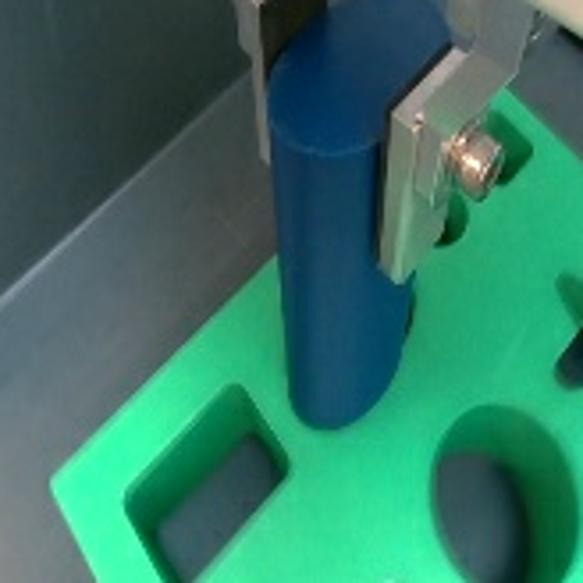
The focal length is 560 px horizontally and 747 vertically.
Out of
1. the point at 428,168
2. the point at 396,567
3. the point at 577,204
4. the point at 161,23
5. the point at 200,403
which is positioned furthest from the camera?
the point at 161,23

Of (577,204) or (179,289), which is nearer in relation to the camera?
(577,204)

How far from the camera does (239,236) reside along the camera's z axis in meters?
0.288

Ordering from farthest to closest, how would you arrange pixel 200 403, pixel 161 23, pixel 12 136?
1. pixel 161 23
2. pixel 12 136
3. pixel 200 403

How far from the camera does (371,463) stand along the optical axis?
195 millimetres

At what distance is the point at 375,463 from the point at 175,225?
150 millimetres

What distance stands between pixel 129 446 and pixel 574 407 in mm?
162

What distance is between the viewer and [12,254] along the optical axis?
0.904 ft

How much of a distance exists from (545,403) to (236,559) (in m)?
0.119

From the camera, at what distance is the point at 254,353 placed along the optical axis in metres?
0.211

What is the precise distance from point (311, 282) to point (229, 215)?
153mm

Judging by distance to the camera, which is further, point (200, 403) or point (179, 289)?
point (179, 289)

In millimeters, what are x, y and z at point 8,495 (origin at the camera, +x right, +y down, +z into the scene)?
(-123, 67, 245)

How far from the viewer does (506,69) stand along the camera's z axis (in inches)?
4.10

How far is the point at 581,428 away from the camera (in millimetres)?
196

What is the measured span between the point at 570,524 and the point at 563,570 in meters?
0.014

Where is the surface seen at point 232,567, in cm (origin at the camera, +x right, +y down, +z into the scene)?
(-1.9, 6.9, 18.4)

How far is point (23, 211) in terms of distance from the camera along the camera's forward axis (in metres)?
0.271

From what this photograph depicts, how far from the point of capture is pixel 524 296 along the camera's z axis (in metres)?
0.216

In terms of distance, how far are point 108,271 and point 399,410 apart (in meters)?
0.160

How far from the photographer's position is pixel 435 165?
108 mm

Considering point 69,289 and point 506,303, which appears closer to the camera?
point 506,303

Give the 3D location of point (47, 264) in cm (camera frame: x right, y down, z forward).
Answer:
(-12.3, -1.0, 28.6)
